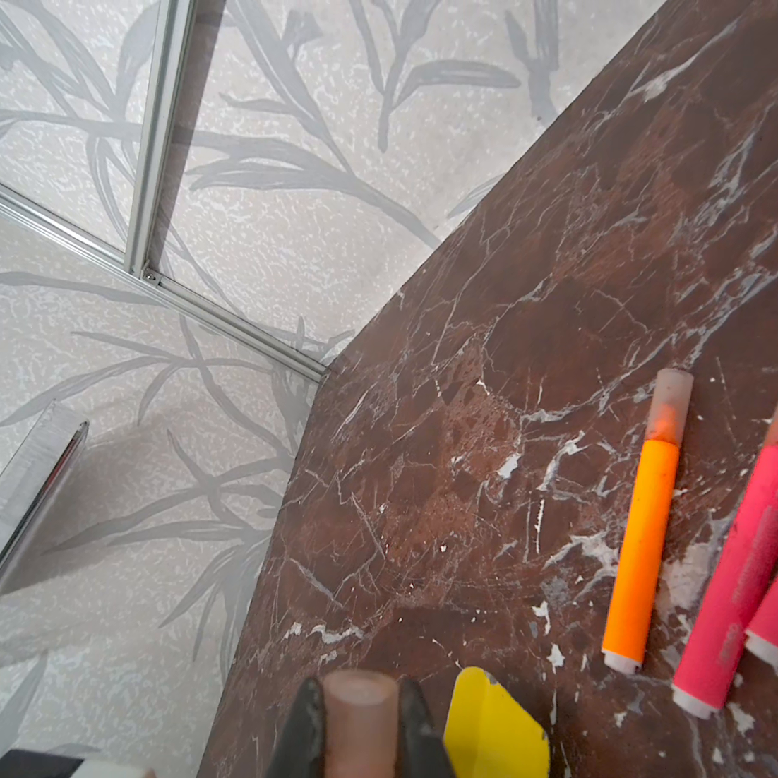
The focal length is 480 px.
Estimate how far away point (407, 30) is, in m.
0.498
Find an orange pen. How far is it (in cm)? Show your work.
Location: (645, 531)
Opposite edges: (619, 671), (674, 369)
Size in the image = √((674 - 619)² + (671 - 369)²) = 307 px
Actual size ≈ 13.4 cm
Depth = focal length · actual size / size in the image = 480 · 13.4 / 307 = 21.0 cm
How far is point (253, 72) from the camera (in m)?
0.569
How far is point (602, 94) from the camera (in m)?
0.426
